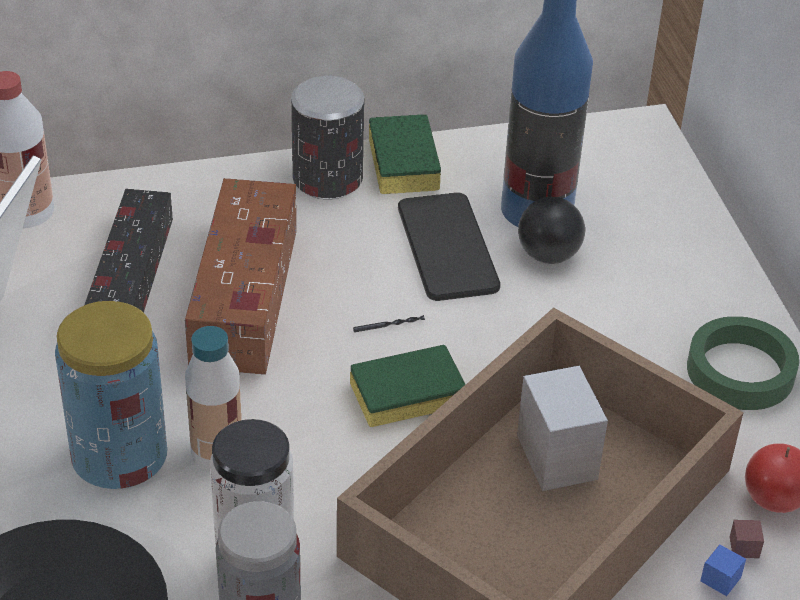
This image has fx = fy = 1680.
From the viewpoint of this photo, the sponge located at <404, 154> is 5.8 ft away.
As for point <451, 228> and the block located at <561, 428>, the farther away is point <451, 228>.
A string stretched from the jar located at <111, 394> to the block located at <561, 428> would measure 1.2 ft.
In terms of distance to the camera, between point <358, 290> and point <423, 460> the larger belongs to point <358, 290>.
